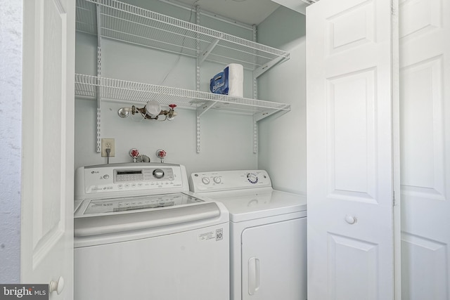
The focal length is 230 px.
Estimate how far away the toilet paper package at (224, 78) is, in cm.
179.7
